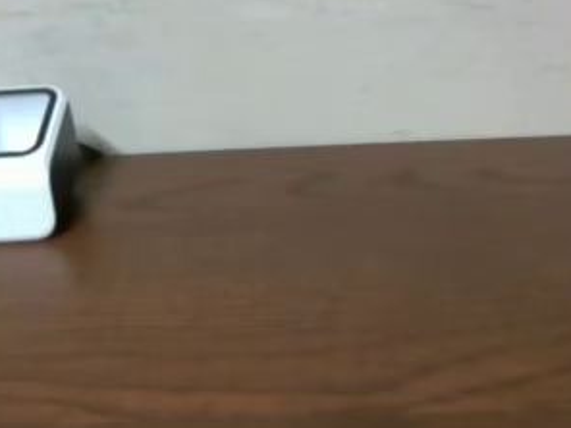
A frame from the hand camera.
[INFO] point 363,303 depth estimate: 39.2 cm.
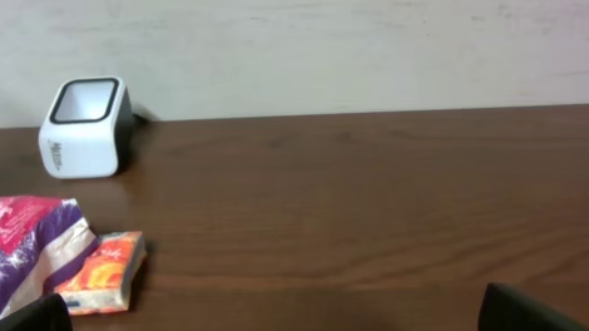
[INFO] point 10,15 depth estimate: 52.1 cm.
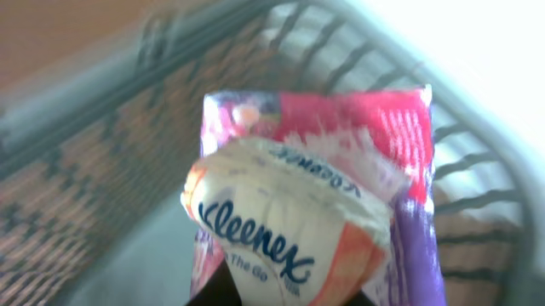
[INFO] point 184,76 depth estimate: 21.3 cm.
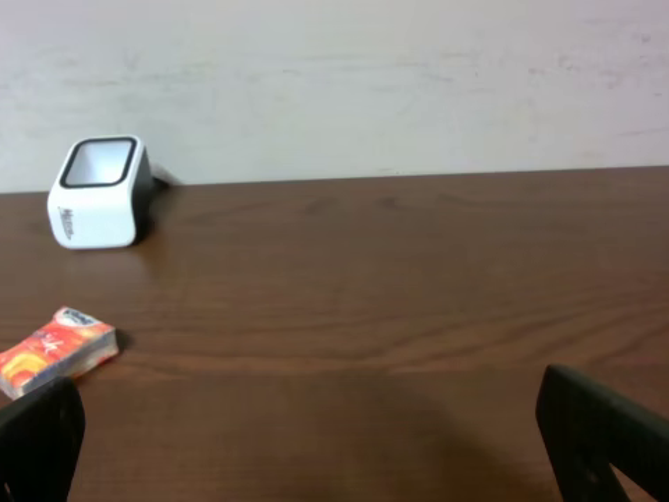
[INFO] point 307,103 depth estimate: 55.7 cm.
